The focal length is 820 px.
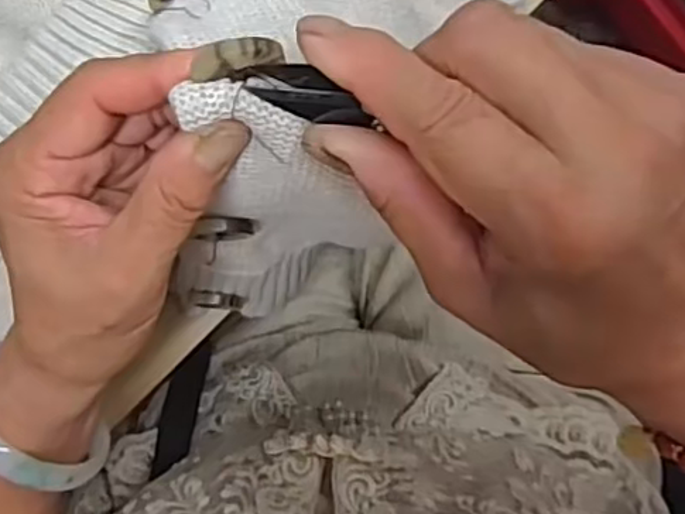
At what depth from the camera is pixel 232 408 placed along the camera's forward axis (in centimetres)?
46.7

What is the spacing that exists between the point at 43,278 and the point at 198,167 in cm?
6.0

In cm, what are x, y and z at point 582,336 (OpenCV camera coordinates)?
(5.8, 1.9, 22.3)

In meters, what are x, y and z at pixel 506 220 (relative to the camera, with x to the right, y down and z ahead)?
(0.037, -0.009, 0.204)

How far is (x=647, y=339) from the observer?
23.3 cm

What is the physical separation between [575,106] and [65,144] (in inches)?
5.50

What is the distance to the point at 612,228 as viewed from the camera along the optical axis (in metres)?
0.199

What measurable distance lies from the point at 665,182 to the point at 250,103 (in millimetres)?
104

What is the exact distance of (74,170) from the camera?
0.243 meters

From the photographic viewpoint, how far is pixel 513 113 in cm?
21.2

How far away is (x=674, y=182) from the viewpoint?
0.691 feet

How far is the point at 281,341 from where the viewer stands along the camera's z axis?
535 mm

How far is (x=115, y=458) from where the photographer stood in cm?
46.8

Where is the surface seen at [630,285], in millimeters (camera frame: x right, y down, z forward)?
(66, 6, 213)

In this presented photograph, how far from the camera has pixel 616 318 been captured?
221 mm
